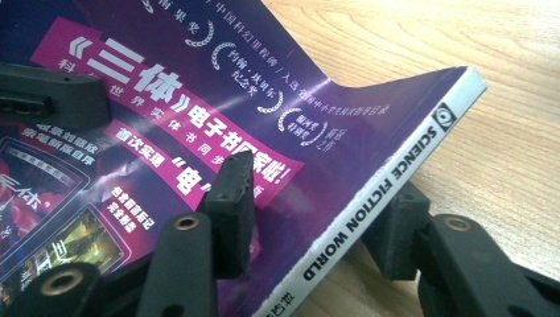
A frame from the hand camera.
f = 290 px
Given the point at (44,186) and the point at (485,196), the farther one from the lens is the point at (44,186).
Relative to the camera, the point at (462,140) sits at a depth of 11.1 centimetres.
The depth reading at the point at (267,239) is 7.8 centimetres.
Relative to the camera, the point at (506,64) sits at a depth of 12.2 centimetres.
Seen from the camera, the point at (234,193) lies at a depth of 6.8 centimetres.
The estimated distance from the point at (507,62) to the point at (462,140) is 4.5 centimetres.
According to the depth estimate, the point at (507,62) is 12.2 centimetres from the camera.
